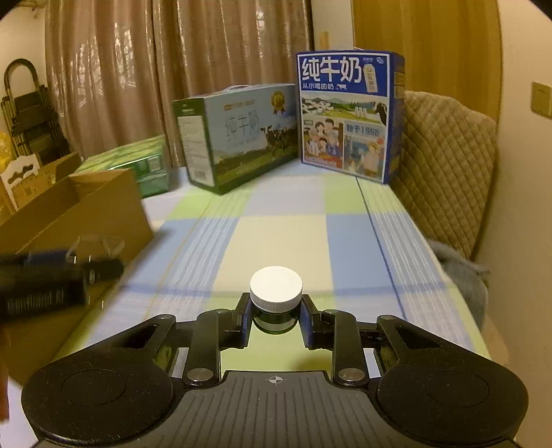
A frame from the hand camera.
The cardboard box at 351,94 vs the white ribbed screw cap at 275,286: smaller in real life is the white ribbed screw cap.
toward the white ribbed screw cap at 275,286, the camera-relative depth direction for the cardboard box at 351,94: closer
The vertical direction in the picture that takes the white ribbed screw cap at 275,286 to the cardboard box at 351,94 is up.
